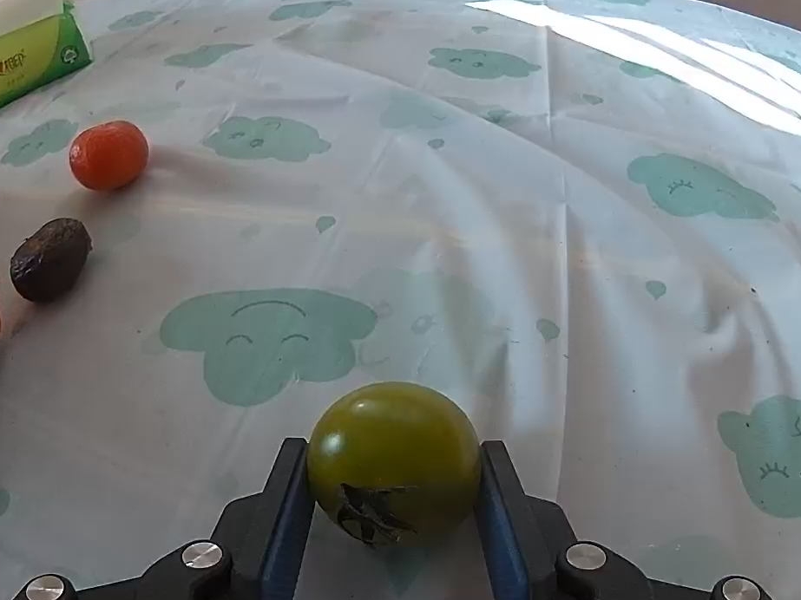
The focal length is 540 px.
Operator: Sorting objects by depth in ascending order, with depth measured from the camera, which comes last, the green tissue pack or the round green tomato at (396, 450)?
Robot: The green tissue pack.
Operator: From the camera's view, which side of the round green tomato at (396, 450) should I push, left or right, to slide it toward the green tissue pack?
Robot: Right.
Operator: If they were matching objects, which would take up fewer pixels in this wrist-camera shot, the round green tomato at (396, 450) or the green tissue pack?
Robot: The green tissue pack.
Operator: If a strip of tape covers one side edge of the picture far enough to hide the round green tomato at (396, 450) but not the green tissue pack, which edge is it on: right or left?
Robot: Right.
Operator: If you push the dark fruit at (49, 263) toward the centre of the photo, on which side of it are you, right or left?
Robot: Left.
